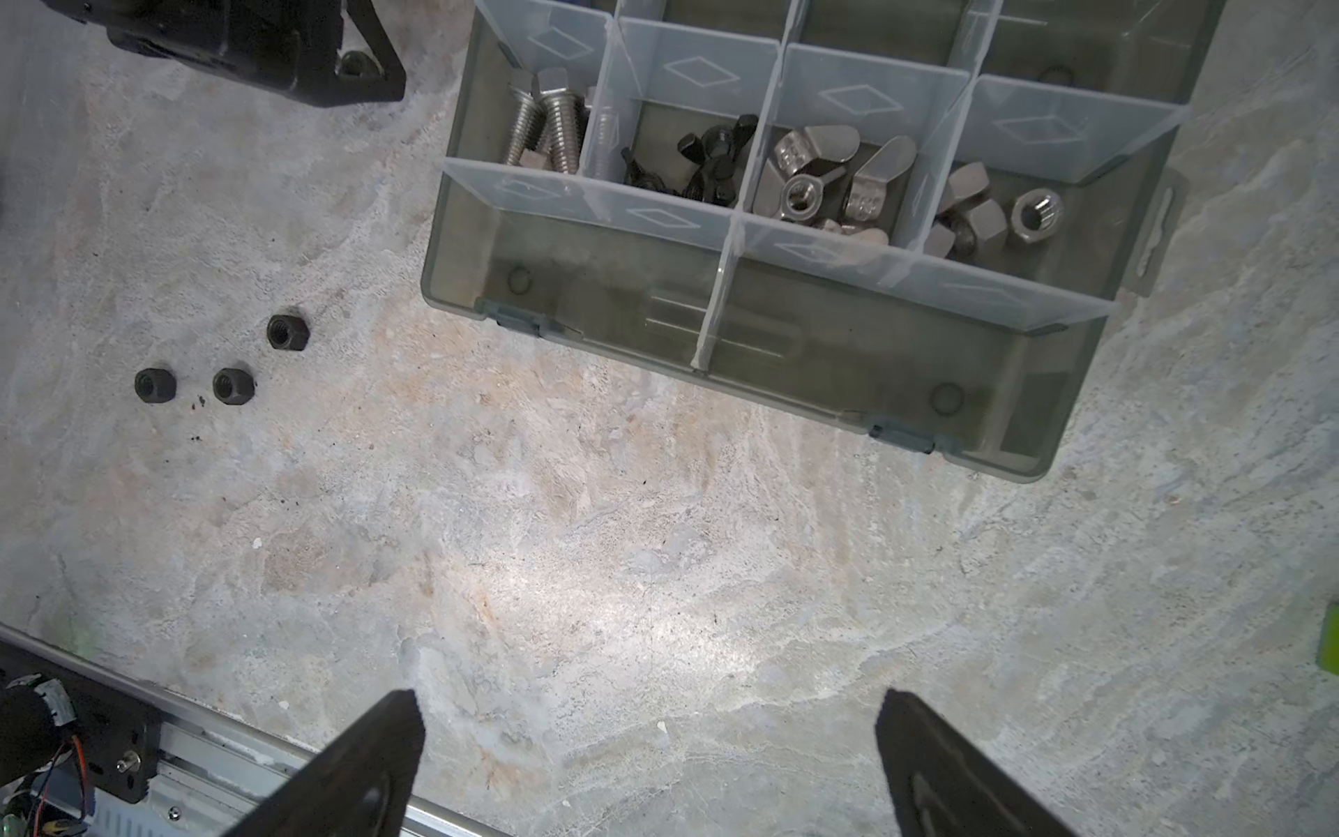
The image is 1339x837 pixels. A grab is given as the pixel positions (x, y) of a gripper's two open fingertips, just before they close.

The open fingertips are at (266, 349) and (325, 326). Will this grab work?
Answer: Yes

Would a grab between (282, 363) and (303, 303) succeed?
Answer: Yes

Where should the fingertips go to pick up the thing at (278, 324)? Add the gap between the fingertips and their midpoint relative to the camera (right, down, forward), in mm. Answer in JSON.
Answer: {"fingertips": [[292, 369], [296, 300]], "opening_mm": 43, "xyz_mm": [-234, -72, 312]}

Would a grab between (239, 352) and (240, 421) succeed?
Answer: Yes

